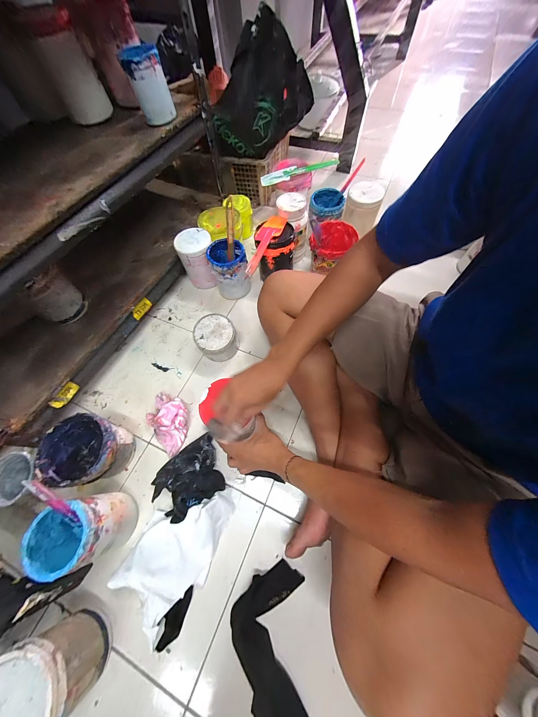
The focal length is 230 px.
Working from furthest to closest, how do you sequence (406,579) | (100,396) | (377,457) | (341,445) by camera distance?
(100,396) → (341,445) → (377,457) → (406,579)

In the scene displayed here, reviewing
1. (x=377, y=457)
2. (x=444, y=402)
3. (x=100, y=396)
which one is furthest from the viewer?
(x=100, y=396)

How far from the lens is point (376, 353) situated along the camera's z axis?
1.454 ft

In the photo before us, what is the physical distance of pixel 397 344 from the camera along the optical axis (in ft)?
1.443

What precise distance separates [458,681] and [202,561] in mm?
378

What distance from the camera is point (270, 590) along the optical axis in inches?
16.16

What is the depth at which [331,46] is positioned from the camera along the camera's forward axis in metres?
1.464

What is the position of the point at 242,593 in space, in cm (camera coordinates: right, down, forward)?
(-4.8, 42.4, 41.5)

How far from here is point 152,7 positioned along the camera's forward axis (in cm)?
47.1

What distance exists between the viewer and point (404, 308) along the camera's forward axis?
46.5cm

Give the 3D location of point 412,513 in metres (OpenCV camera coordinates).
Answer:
(0.149, 0.162, 0.240)

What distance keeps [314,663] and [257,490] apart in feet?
0.883

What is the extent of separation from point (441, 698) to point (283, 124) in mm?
1156

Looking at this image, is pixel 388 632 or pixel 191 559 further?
pixel 191 559

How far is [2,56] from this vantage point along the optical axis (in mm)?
466

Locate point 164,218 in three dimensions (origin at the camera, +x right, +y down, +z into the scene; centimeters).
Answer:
(-35.3, -47.3, 77.3)

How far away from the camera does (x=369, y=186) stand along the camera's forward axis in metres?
0.675

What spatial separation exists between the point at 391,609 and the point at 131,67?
94.3 cm

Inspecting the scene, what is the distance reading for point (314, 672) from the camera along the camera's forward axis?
0.377m

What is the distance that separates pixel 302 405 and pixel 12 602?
1.729 ft

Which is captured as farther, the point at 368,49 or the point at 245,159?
the point at 368,49

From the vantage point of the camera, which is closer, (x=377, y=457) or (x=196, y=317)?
(x=377, y=457)

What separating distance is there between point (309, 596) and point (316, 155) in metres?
1.460
